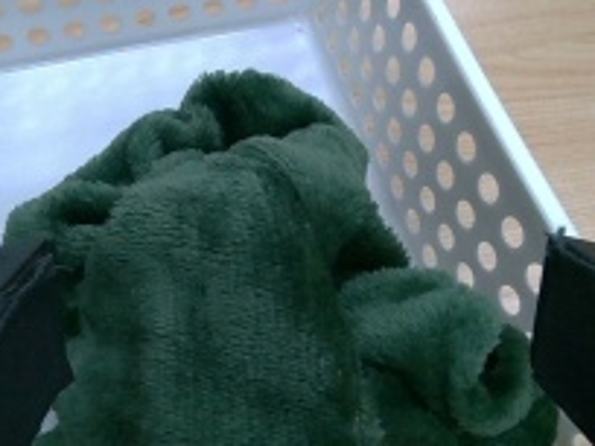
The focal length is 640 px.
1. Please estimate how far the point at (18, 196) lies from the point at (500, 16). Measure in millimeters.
224 mm
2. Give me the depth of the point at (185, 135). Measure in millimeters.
170 mm
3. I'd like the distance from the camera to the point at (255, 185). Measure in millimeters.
126 mm
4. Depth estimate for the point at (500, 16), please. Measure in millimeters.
300 mm
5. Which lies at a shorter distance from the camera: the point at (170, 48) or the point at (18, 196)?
the point at (18, 196)
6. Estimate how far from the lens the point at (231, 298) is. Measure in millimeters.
116 mm
